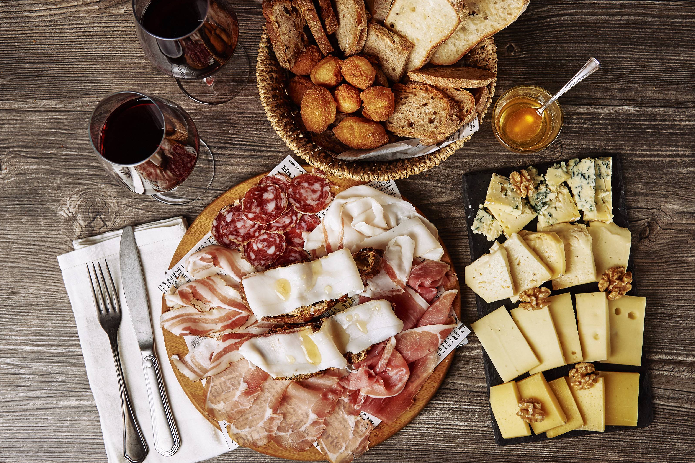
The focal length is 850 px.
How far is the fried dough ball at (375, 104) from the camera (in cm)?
76.8
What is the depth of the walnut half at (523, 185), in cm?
84.3
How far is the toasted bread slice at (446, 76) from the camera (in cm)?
77.8
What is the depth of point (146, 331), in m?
0.846
